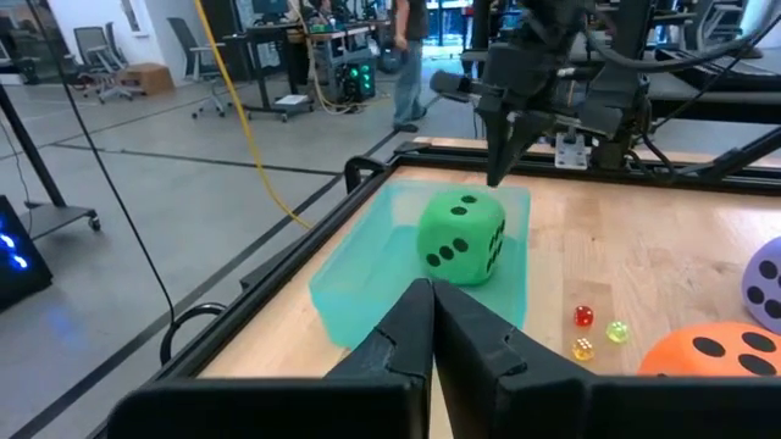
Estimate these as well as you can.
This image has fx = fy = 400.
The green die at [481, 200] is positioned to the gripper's right.
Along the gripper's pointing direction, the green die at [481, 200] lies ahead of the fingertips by 307 mm.
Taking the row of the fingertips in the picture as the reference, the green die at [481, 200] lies above it.
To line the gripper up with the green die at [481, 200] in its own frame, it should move 82 mm right and 65 mm down.
